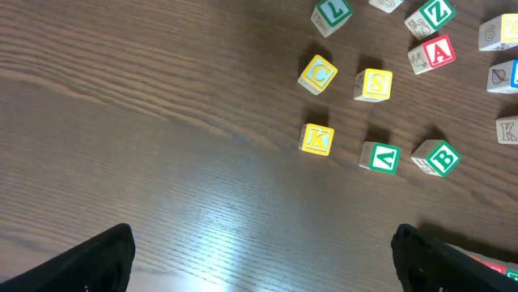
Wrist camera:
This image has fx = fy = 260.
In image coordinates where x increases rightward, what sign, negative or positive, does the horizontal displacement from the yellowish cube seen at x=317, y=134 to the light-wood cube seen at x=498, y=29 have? positive
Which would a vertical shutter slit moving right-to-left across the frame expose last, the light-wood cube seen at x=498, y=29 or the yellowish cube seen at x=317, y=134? the yellowish cube
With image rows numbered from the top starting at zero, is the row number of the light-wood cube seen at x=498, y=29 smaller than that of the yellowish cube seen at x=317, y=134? yes
